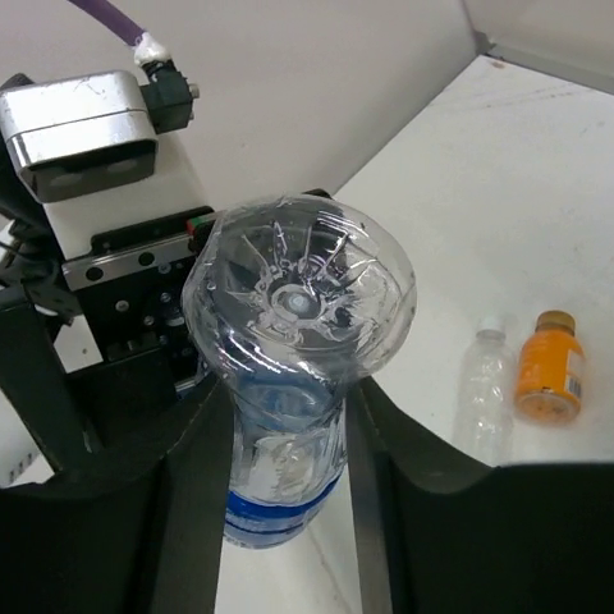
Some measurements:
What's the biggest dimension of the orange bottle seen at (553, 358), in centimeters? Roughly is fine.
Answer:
12 centimeters, roughly.
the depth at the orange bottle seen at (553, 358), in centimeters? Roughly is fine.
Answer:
51 centimeters, roughly.
